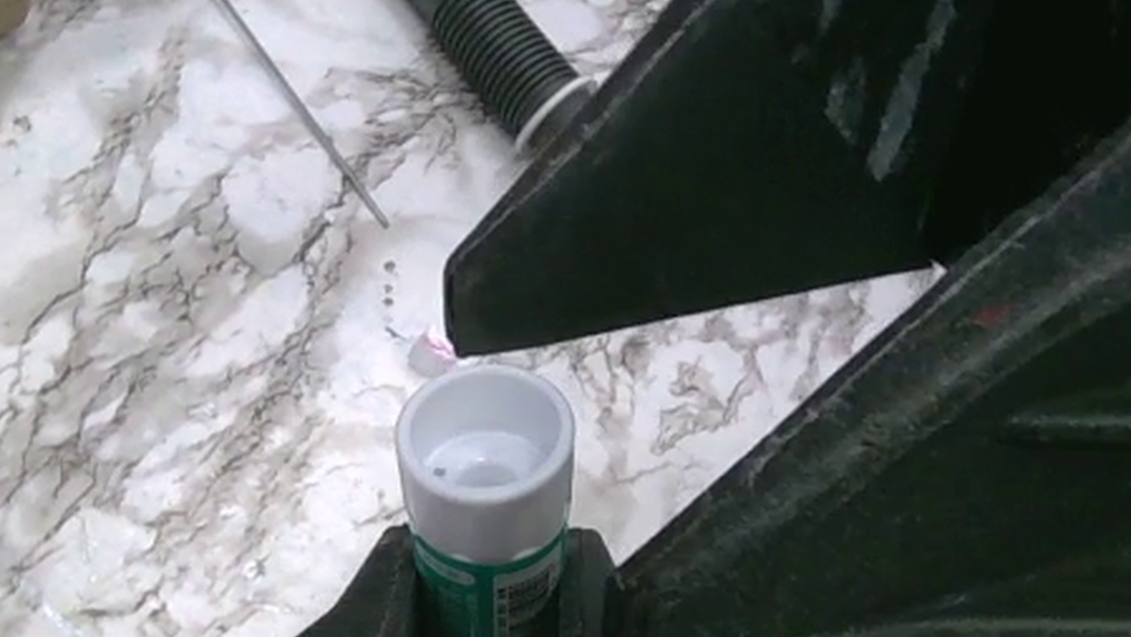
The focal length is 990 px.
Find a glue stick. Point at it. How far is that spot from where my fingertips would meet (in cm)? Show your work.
Where the fingertips would meet: pixel (500, 553), depth ≈ 14.9 cm
Glue stick: pixel (489, 434), depth ≈ 11.2 cm
Forward = object depth − fingertip depth = 11.2 − 14.9 = -3.7 cm
Right of the fingertips ≈ 0.0 cm
Down from the fingertips ≈ -1.8 cm
Distance = √(forward² + right² + down²) = √((-3.7)² + 0.0² + (-1.8)²) = 4.1 cm
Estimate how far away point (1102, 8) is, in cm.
11.9
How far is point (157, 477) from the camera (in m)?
0.383
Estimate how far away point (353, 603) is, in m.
0.109
